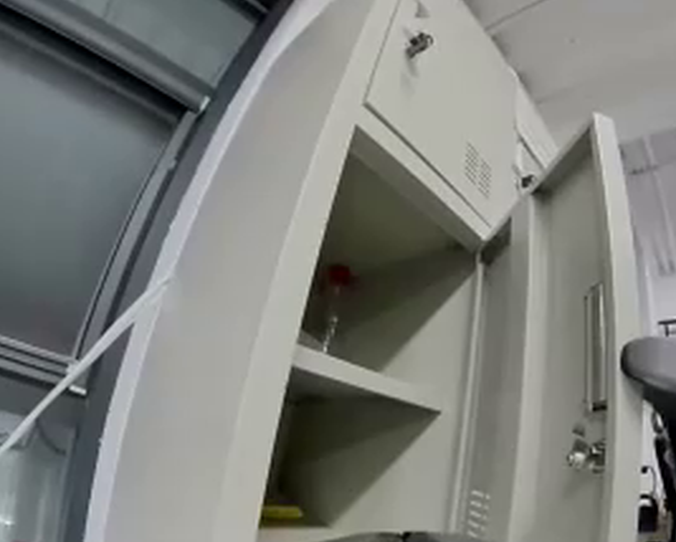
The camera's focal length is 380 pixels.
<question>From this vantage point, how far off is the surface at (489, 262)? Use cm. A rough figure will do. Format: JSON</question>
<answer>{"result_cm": 50}</answer>
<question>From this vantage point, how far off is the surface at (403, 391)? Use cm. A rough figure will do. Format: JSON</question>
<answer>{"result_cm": 42}</answer>
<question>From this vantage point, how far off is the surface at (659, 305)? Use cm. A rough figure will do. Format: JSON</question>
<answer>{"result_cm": 524}</answer>
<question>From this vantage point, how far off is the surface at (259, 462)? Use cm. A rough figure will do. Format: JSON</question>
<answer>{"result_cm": 24}</answer>
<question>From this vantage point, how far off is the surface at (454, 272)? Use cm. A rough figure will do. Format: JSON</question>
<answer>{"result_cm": 54}</answer>
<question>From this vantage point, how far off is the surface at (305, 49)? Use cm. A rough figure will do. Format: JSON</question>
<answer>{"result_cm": 64}</answer>
